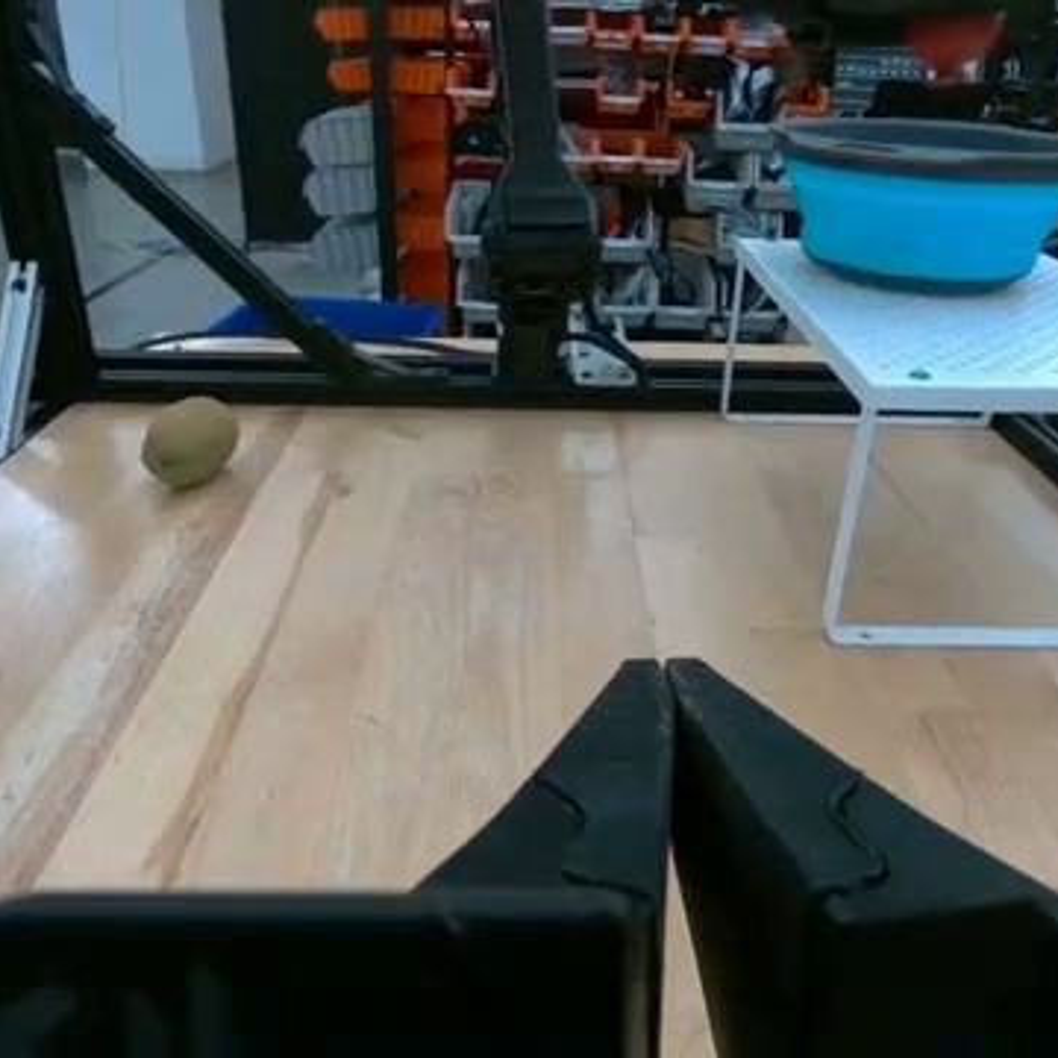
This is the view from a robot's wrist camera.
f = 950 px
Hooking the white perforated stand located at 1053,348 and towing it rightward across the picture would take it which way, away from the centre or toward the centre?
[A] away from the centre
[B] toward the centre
A
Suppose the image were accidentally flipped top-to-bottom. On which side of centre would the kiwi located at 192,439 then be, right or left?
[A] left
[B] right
A
